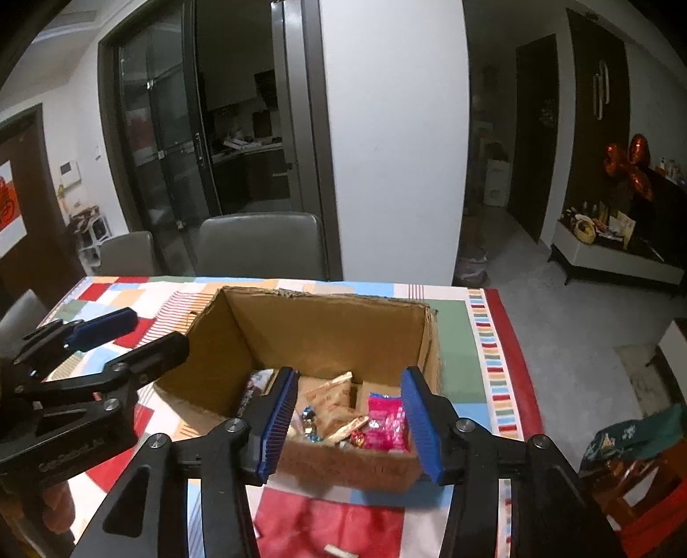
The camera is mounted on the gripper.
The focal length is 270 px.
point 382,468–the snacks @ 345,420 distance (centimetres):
12.7
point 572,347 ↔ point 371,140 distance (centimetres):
155.6
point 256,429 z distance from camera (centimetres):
7.5
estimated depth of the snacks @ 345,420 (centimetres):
27.5
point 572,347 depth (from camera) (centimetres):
113.7
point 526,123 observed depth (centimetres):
206.3
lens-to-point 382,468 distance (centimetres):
15.3
